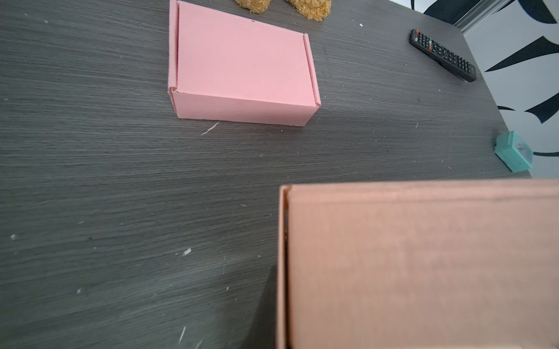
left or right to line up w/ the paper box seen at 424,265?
right
